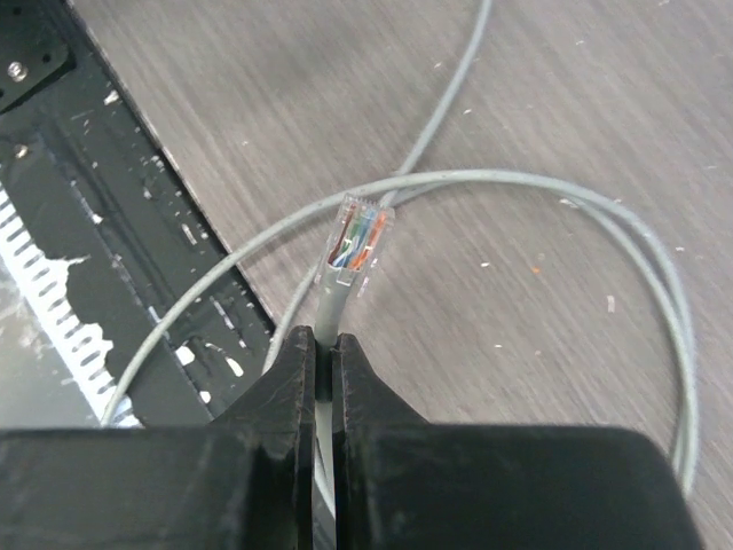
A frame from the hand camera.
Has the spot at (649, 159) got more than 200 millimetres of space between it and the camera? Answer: Yes
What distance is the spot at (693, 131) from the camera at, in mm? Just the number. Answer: 302
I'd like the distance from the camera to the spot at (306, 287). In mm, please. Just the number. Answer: 308
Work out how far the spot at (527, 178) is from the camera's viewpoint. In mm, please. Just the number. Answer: 303
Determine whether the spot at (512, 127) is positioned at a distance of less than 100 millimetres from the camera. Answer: No
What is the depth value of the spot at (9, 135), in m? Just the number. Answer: 0.320
